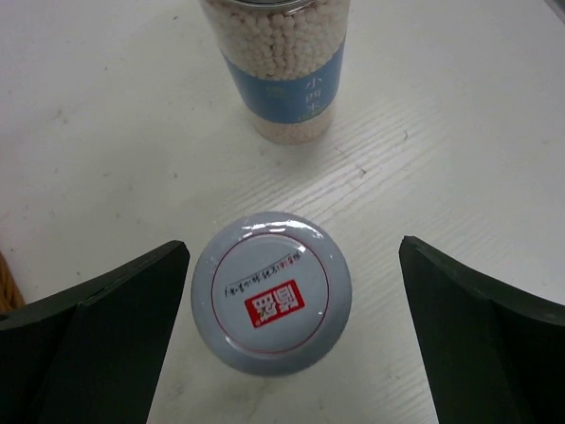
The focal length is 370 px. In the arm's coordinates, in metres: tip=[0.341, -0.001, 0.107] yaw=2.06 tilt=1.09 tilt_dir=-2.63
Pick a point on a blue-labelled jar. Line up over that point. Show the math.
Blue-labelled jar: pixel (279, 20)
Where the gripper would land: (292, 248)
Error right in the image ≈ 0.001 m
Error up in the image ≈ 0.070 m
Image right, in the arm's axes = (cos(yaw), sin(yaw)) = (cos(2.06), sin(2.06)) = (-0.470, 0.883)
Image up, in the arm's axes = (-sin(yaw), cos(yaw)) = (-0.883, -0.470)
Move = error right × image right + error up × image up = 0.001 × (-0.470, 0.883) + 0.070 × (-0.883, -0.470) = (-0.062, -0.032) m
Target = tip + move = (0.341, -0.001) + (-0.062, -0.032) = (0.279, -0.033) m
Distance to move = √((-0.062)² + (-0.032)²) = 0.070 m
Lined up to begin with (within 0.02 m)? 0.070 ≥ 0.02, so no
